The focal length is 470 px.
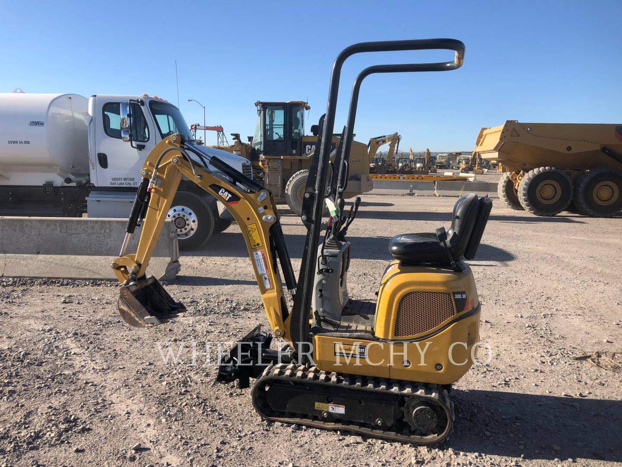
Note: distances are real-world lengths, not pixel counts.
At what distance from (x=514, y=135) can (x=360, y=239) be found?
24.2ft

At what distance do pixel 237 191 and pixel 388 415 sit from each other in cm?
201

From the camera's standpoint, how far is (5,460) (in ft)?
9.87

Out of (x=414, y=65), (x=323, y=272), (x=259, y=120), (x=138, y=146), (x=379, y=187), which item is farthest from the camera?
(x=379, y=187)

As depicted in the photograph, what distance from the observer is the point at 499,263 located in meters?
8.47

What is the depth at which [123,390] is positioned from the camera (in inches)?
155

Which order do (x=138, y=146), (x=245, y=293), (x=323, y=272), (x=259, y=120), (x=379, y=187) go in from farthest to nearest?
(x=379, y=187) > (x=259, y=120) > (x=138, y=146) > (x=245, y=293) > (x=323, y=272)

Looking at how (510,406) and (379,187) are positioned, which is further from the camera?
(379,187)

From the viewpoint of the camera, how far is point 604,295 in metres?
6.71

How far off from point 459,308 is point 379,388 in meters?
0.79

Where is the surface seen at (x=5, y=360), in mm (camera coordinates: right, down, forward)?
(-2851, 1184, 4379)

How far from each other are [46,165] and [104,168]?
156cm

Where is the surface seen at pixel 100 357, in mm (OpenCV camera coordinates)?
(-2041, 1199, 4543)

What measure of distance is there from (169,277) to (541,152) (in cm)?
1282

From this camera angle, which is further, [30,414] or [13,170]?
[13,170]

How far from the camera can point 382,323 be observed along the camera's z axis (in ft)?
11.0

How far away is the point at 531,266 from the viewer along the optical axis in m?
8.30

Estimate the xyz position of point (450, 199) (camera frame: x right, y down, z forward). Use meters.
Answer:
(6.24, -1.53, 20.94)

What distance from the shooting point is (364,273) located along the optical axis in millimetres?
7574

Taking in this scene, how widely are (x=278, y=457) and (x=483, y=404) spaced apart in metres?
1.80

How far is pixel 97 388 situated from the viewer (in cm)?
396

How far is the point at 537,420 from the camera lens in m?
3.63
